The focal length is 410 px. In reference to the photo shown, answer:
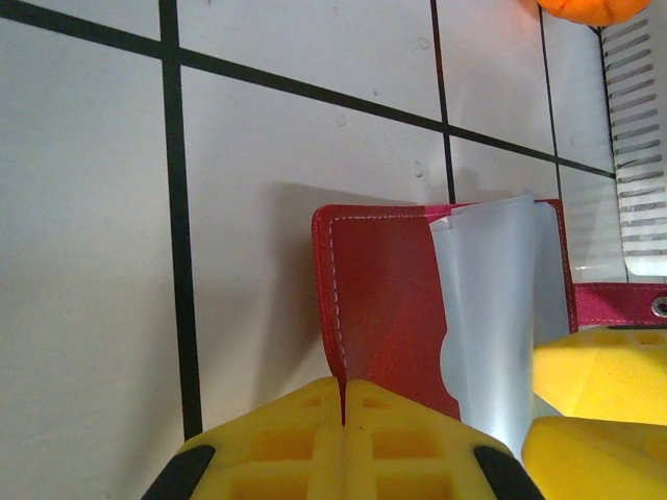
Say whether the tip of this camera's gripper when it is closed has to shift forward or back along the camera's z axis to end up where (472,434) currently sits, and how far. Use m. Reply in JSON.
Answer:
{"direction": "back", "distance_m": 0.027}

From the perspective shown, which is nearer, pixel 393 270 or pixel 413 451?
pixel 413 451

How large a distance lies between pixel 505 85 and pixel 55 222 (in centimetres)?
18.4

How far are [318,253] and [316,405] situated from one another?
0.04 metres

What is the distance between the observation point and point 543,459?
10.3 centimetres

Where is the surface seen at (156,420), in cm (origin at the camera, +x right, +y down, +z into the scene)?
(-3.4, 3.2, 7.9)

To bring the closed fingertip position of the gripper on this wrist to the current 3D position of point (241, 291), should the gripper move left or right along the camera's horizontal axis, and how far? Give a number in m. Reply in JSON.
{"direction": "left", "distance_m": 0.022}

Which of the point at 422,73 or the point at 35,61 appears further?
the point at 422,73

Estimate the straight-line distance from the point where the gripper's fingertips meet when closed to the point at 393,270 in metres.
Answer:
0.04

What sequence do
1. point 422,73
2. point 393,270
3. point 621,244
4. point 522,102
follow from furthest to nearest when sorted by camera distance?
1. point 621,244
2. point 522,102
3. point 422,73
4. point 393,270

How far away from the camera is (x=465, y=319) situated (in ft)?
0.45

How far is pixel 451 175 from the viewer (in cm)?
15.1

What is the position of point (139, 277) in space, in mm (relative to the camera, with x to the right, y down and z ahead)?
(-37, 5, 79)

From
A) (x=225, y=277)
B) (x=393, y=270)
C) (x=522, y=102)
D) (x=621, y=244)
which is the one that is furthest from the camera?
(x=621, y=244)

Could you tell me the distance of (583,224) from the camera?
231 mm

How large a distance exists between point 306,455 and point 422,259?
0.07m

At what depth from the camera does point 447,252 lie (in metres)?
0.14

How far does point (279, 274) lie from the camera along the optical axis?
100 mm

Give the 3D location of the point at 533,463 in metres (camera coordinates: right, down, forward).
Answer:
(0.052, 0.055, 0.106)

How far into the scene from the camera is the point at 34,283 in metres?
0.07

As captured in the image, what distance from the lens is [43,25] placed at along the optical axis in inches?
2.86

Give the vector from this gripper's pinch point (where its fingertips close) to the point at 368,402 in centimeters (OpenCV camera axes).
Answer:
(0.6, -0.5, -1.4)

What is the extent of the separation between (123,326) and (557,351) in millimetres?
138

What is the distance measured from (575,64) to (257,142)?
0.24 metres

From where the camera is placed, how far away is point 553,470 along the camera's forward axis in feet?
0.33

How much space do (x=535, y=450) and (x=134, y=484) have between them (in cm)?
9.4
